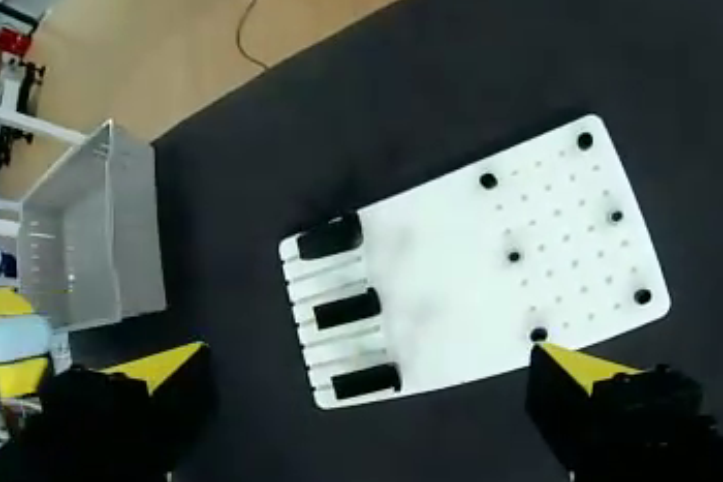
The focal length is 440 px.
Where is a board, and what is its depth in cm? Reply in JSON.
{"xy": [430, 265], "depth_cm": 33.4}
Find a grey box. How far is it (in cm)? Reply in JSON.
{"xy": [91, 232], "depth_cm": 56.9}
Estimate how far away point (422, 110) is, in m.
0.369
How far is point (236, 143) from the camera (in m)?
0.453
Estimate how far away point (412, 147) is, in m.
0.366
